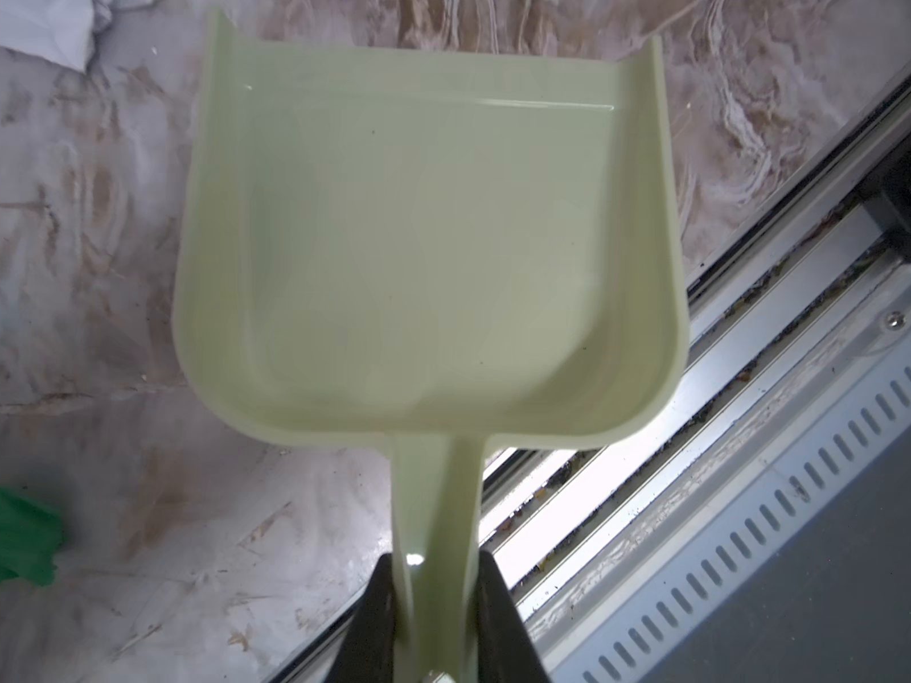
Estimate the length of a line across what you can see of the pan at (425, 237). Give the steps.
Real size ~ 11.3 cm
Edge pixels: (175, 340), (682, 369)
Apparent size = sqrt((682 - 175)**2 + (369 - 340)**2) = 508 px
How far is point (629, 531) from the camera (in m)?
0.21
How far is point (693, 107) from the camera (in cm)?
20.7
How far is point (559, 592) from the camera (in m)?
0.21
